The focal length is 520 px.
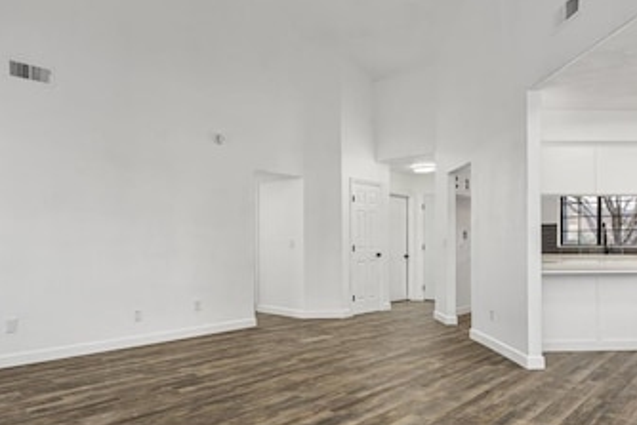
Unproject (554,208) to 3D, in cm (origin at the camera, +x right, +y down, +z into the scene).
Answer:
(309, -3, 685)

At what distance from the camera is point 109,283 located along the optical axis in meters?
5.41

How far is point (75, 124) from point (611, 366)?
5538 mm

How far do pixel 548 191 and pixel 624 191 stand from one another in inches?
31.1

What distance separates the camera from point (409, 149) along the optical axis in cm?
818

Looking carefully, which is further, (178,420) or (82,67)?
(82,67)

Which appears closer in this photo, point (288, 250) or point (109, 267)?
point (109, 267)

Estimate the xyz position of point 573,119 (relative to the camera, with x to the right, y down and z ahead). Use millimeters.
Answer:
(2635, -954, 5469)

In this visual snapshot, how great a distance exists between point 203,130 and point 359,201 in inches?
115

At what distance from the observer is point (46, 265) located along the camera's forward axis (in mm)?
4960

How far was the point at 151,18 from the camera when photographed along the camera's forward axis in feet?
19.5

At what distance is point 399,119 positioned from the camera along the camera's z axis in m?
8.40

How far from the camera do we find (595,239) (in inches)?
260

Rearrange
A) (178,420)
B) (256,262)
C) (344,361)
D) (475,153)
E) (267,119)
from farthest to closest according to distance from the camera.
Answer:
(256,262) → (267,119) → (475,153) → (344,361) → (178,420)

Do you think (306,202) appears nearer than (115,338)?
No

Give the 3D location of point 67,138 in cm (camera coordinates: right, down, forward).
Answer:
(-247, -72, 519)

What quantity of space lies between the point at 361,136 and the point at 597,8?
5.12m

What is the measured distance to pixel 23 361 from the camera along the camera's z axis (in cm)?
472

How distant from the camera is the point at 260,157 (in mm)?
7089

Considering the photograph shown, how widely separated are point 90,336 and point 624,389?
482 centimetres

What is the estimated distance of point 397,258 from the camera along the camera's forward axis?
9.76 m

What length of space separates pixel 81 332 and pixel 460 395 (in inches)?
146

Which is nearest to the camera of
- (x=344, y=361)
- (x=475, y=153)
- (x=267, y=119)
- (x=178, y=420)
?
(x=178, y=420)
